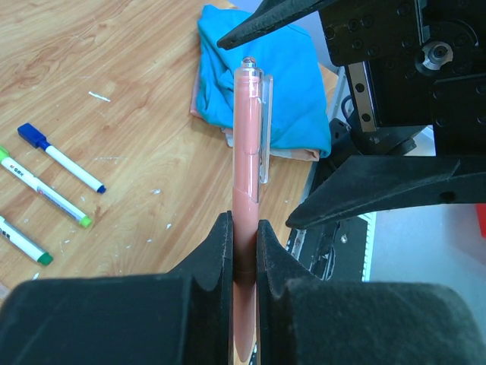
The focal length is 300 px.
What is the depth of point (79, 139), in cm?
32.8
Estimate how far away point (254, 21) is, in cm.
11.2
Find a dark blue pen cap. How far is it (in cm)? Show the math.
Pixel: (27, 131)
Opposite edges: (21, 126), (46, 147)
Apparent span = sqrt((46 - 21)**2 + (147 - 126)**2) = 33 px
True span ~ 3.2 cm
Depth = focal length * true span / apparent span = 300 * 3.2 / 33 = 29.1 cm
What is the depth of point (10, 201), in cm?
27.2
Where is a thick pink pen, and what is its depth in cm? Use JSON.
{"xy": [252, 114], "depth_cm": 11.3}
